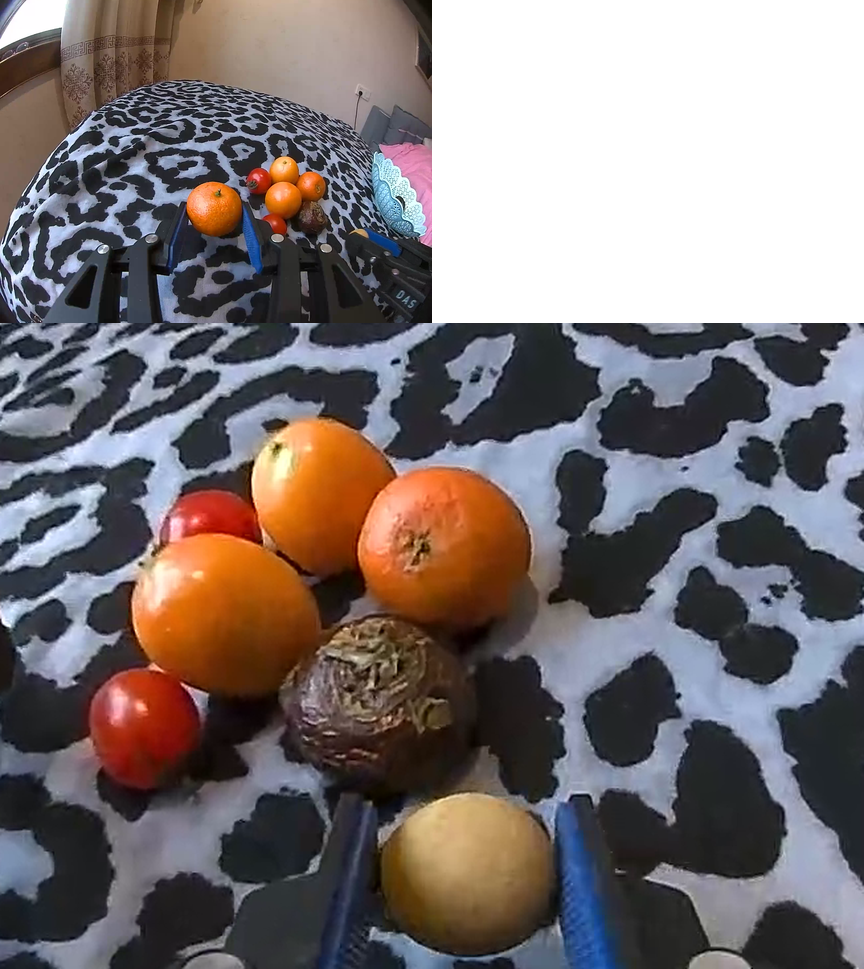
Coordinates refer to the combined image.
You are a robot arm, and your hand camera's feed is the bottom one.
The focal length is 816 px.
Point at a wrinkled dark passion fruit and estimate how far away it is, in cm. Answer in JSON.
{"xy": [375, 705], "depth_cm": 16.3}
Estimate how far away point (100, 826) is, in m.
0.17
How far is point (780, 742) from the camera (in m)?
0.16
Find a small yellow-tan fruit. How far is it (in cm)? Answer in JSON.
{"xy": [469, 873], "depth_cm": 11.3}
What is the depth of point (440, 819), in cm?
11.9
